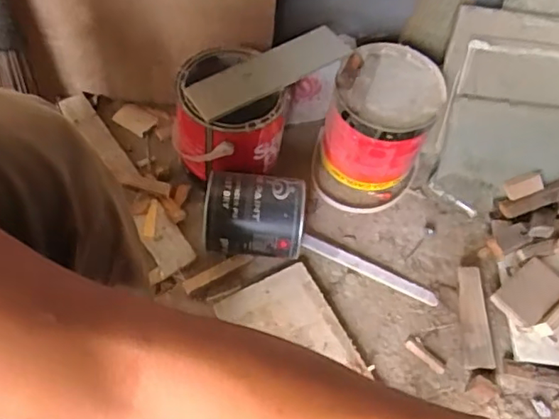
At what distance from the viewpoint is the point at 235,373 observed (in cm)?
26.3

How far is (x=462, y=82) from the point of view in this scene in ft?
2.663

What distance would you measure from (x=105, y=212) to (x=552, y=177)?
2.441ft

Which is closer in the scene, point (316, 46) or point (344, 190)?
point (316, 46)

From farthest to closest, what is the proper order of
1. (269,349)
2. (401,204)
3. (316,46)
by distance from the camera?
(401,204) → (316,46) → (269,349)

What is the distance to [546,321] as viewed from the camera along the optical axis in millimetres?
750

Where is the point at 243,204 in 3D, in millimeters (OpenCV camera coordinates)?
(-47, -6, 741)

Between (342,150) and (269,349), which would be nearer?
(269,349)

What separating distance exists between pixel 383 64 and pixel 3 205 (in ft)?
2.077

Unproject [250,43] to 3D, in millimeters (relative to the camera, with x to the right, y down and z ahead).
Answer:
(-43, -242, 825)

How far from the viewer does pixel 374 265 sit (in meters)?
0.800

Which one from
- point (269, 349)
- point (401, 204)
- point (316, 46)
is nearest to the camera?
point (269, 349)

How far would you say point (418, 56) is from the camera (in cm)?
80.6

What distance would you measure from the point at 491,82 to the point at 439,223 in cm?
21.4

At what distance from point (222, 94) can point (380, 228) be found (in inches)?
11.92

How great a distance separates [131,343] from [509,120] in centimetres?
74.1

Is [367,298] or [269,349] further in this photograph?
[367,298]

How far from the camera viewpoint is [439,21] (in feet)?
2.795

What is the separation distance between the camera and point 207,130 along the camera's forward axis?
0.713 m

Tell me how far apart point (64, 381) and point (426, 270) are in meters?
0.658

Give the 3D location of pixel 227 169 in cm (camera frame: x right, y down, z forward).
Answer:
(-7.0, -5.4, 75.8)

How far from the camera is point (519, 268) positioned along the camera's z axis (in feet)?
2.673

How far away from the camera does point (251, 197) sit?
73.3cm
